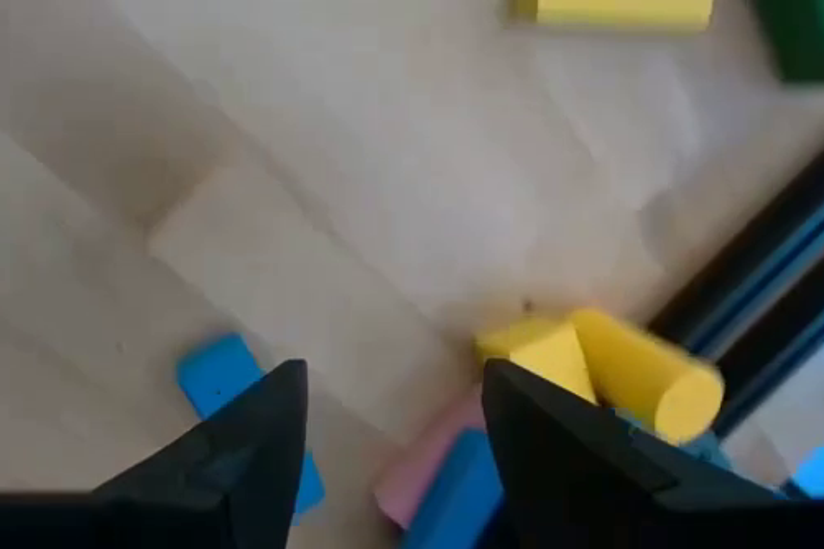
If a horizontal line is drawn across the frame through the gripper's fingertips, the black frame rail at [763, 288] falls above it.
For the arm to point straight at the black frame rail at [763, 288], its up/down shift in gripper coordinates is 2.8 cm down.
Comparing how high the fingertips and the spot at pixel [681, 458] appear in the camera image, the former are higher.
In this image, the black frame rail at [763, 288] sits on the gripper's right.
